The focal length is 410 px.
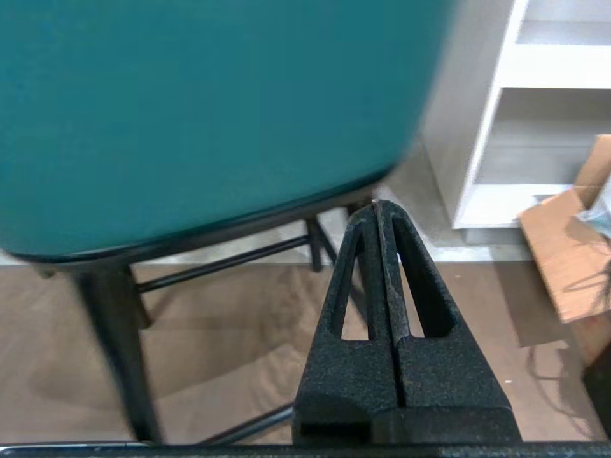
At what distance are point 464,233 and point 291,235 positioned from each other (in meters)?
0.459

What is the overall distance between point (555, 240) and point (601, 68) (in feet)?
1.112

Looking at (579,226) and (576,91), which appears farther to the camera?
(576,91)

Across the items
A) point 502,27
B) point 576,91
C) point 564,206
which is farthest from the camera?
point 576,91

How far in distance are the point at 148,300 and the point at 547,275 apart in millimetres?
851

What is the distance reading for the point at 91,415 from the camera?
0.786 meters

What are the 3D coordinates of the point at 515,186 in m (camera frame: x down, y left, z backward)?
(-0.110, -0.545, -1.022)

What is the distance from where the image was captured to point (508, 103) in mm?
1104

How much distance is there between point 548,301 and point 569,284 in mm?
206

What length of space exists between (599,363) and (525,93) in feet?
2.378

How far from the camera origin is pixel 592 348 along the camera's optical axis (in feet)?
2.529

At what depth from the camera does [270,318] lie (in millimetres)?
910

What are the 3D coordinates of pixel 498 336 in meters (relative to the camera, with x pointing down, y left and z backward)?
(0.232, -0.416, -0.850)

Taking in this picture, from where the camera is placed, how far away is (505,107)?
3.631 feet

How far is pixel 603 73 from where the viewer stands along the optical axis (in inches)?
27.58

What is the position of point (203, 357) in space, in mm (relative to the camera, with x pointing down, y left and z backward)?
(261, 205, -856)

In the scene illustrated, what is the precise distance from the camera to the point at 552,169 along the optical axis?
1.068m

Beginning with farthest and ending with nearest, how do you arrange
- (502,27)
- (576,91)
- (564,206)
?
(576,91) → (564,206) → (502,27)

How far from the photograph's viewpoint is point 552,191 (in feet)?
3.277

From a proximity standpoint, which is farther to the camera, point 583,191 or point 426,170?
point 426,170

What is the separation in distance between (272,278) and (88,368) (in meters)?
0.409

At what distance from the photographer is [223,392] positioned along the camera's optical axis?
31.40 inches

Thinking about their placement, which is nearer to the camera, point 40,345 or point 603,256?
point 603,256
